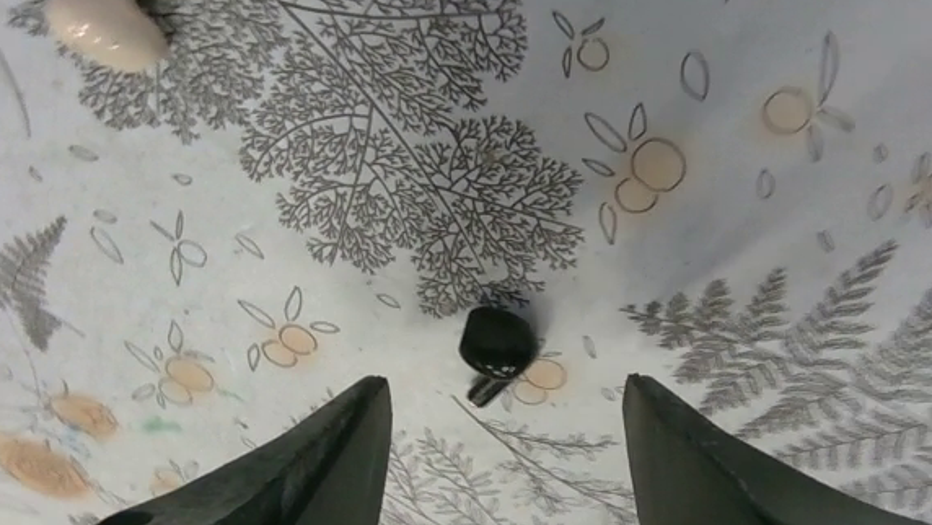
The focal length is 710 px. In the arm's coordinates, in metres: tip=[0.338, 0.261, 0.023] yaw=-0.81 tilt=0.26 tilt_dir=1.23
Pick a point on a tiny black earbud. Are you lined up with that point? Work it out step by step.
Tiny black earbud: at (501, 348)
Going straight down, the gripper lands at: (511, 361)
Error right in the picture ~ -0.002 m
Error up in the picture ~ 0.002 m
Picture right, in the arm's axes = (cos(yaw), sin(yaw)) = (cos(-0.81), sin(-0.81)) = (0.689, -0.724)
Picture up, in the arm's axes = (-sin(yaw), cos(yaw)) = (0.724, 0.689)
Move = error right * picture right + error up * picture up = -0.002 * (0.689, -0.724) + 0.002 * (0.724, 0.689) = (0.000, 0.003) m
New position = tip + move = (0.338, 0.261) + (0.000, 0.003) = (0.338, 0.264) m
Length of the move = sqrt(0.000**2 + 0.003**2) = 0.003 m
Lined up (within 0.02 m)? 0.003 < 0.02, so yes
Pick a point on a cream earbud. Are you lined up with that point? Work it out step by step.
Cream earbud: at (103, 26)
Going straight down, the gripper lands at: (511, 361)
Error right in the picture ~ -0.069 m
Error up in the picture ~ 0.071 m
Picture right, in the arm's axes = (cos(yaw), sin(yaw)) = (cos(-0.81), sin(-0.81)) = (0.689, -0.724)
Picture up, in the arm's axes = (-sin(yaw), cos(yaw)) = (0.724, 0.689)
Move = error right * picture right + error up * picture up = -0.069 * (0.689, -0.724) + 0.071 * (0.724, 0.689) = (0.004, 0.099) m
New position = tip + move = (0.338, 0.261) + (0.004, 0.099) = (0.342, 0.360) m
Length of the move = sqrt(0.004**2 + 0.099**2) = 0.099 m
Lined up (within 0.02 m)? 0.099 >= 0.02, so no
